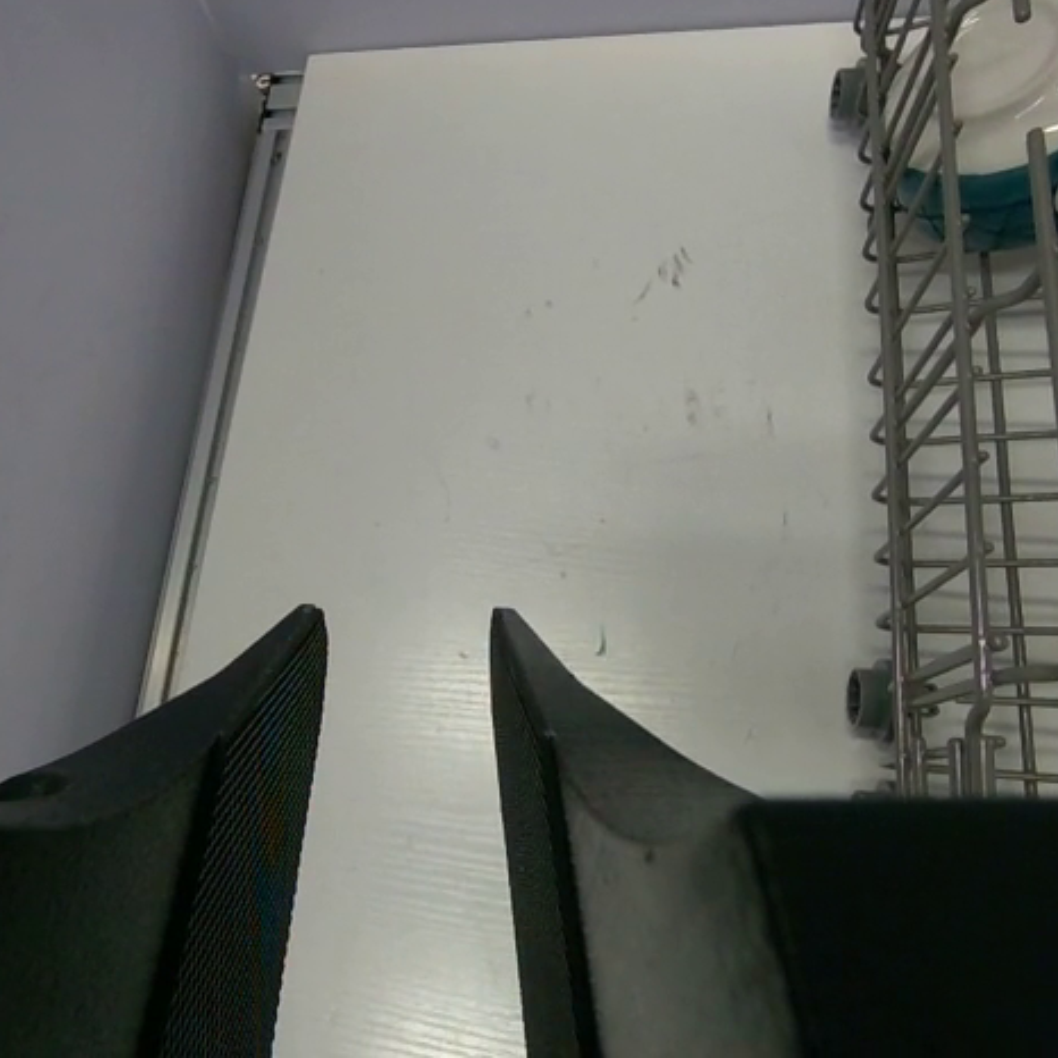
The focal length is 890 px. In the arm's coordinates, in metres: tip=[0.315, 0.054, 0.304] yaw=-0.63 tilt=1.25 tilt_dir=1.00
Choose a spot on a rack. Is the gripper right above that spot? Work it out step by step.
Rack: at (1020, 432)
Going straight down, the gripper lands at: (539, 774)
Error right in the picture ≈ 0.226 m
Error up in the picture ≈ 0.147 m
Picture right, in the arm's axes = (cos(yaw), sin(yaw)) = (cos(-0.63), sin(-0.63)) = (0.808, -0.589)
Picture up, in the arm's axes = (-sin(yaw), cos(yaw)) = (0.589, 0.808)
Move = error right × picture right + error up × picture up = 0.226 × (0.808, -0.589) + 0.147 × (0.589, 0.808) = (0.269, -0.014) m
Goal = tip + move = (0.315, 0.054) + (0.269, -0.014) = (0.584, 0.040) m
Length of the move = √(0.269² + (-0.014)²) = 0.269 m
Lined up (within 0.02 m)? 0.269 ≥ 0.02, so no
